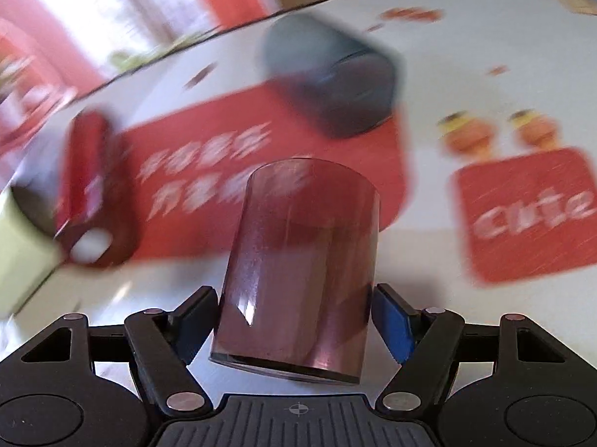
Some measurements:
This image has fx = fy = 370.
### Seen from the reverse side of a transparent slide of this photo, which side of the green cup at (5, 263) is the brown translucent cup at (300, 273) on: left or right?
Left.

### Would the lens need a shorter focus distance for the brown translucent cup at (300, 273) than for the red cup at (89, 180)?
Yes.

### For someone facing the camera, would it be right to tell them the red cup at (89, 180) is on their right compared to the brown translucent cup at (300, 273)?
Yes.

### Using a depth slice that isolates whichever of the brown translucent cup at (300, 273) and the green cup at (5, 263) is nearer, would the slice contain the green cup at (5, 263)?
No.

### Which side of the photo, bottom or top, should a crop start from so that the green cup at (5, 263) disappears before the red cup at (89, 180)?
Bottom.

